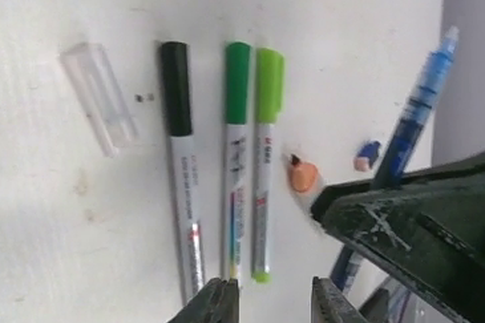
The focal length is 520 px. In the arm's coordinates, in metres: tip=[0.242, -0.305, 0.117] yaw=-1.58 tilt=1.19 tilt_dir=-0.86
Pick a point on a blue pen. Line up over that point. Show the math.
Blue pen: pixel (421, 101)
Going straight down, the gripper lands at: (45, 247)
Error right in the image ≈ 0.066 m
Error up in the image ≈ 0.054 m
Image right, in the arm's axes = (cos(yaw), sin(yaw)) = (cos(-1.58), sin(-1.58)) = (-0.009, -1.000)
Image up, in the arm's axes = (-sin(yaw), cos(yaw)) = (1.000, -0.009)
Move = error right · image right + error up · image up = 0.066 · (-0.009, -1.000) + 0.054 · (1.000, -0.009) = (0.053, -0.066) m
New position = tip + move = (0.242, -0.305) + (0.053, -0.066) = (0.295, -0.371) m
Distance to move = √(0.053² + (-0.066)²) = 0.085 m
Lined up to begin with (within 0.02 m)? 0.085 ≥ 0.02, so no
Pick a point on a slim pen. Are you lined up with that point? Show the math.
Slim pen: pixel (173, 51)
Going straight down, the gripper lands at: (45, 247)
Error right in the image ≈ 0.062 m
Error up in the image ≈ 0.076 m
Image right, in the arm's axes = (cos(yaw), sin(yaw)) = (cos(-1.58), sin(-1.58)) = (-0.009, -1.000)
Image up, in the arm's axes = (-sin(yaw), cos(yaw)) = (1.000, -0.009)
Move = error right · image right + error up · image up = 0.062 · (-0.009, -1.000) + 0.076 · (1.000, -0.009) = (0.075, -0.063) m
New position = tip + move = (0.242, -0.305) + (0.075, -0.063) = (0.317, -0.368) m
Distance to move = √(0.075² + (-0.063)²) = 0.098 m
Lined up (within 0.02 m)? 0.098 ≥ 0.02, so no
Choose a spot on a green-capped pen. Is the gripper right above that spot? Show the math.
Green-capped pen: pixel (270, 61)
Going straight down, the gripper lands at: (45, 247)
Error right in the image ≈ 0.144 m
Error up in the image ≈ 0.077 m
Image right, in the arm's axes = (cos(yaw), sin(yaw)) = (cos(-1.58), sin(-1.58)) = (-0.009, -1.000)
Image up, in the arm's axes = (-sin(yaw), cos(yaw)) = (1.000, -0.009)
Move = error right · image right + error up · image up = 0.144 · (-0.009, -1.000) + 0.077 · (1.000, -0.009) = (0.076, -0.145) m
New position = tip + move = (0.242, -0.305) + (0.076, -0.145) = (0.318, -0.450) m
Distance to move = √(0.076² + (-0.145)²) = 0.164 m
Lined up (within 0.02 m)? 0.164 ≥ 0.02, so no
